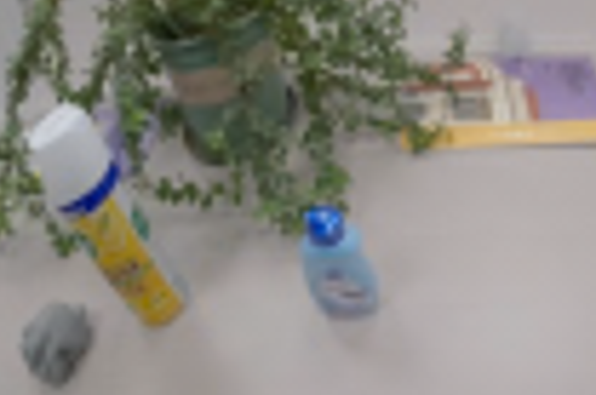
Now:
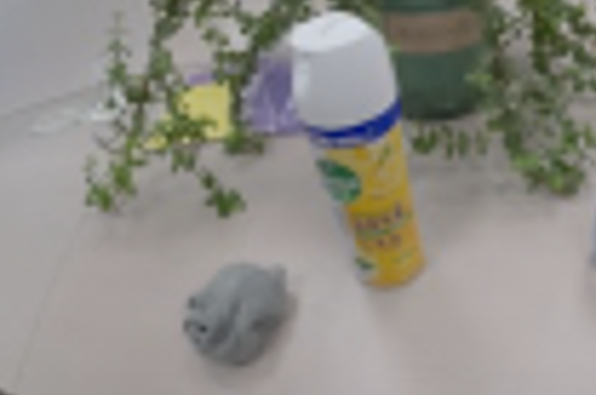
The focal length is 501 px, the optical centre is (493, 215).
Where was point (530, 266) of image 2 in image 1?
[267, 310]
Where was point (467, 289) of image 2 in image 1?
[212, 330]
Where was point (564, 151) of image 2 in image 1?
[314, 196]
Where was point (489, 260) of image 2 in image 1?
[235, 304]
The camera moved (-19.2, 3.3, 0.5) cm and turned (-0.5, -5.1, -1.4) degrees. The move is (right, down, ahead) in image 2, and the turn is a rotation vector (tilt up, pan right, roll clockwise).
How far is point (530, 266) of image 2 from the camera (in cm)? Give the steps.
Same point in image 1: (267, 310)
Lens distortion: too large to triangulate
Depth: about 41.1 cm
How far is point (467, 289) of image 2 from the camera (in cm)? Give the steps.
Same point in image 1: (212, 330)
Lens distortion: too large to triangulate
Depth: about 39.8 cm
